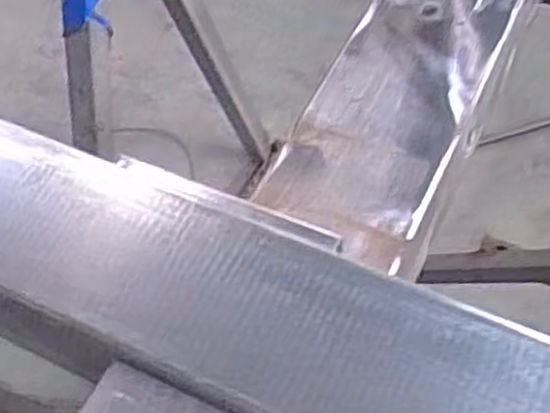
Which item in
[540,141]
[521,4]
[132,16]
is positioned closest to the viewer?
[521,4]

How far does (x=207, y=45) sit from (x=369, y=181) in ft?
2.285

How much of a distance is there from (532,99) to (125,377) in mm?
1224

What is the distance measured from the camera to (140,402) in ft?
0.541

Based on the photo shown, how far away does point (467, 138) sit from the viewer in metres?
0.268

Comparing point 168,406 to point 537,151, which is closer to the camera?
point 168,406

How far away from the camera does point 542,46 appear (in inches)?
48.09

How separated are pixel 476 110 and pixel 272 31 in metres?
0.633

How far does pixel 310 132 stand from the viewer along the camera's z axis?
0.252 m

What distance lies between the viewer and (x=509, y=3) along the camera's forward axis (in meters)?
0.279

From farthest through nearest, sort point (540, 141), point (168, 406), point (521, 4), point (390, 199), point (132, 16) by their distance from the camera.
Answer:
point (540, 141)
point (132, 16)
point (521, 4)
point (390, 199)
point (168, 406)

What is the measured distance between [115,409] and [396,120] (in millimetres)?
132

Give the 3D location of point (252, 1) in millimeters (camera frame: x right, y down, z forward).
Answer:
(-24, -216, 833)

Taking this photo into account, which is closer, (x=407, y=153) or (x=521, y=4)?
(x=407, y=153)

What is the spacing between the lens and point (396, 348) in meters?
0.166

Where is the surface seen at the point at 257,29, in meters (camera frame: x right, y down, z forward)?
(-0.019, -0.197, 0.878)

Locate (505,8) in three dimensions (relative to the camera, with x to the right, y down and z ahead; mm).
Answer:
(81, -70, 278)

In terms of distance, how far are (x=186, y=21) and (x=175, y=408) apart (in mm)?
741

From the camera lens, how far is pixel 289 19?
0.855 m

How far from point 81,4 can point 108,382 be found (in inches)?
23.04

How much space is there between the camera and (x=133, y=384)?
0.167 m

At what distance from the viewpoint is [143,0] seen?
0.843m

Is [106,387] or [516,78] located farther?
[516,78]
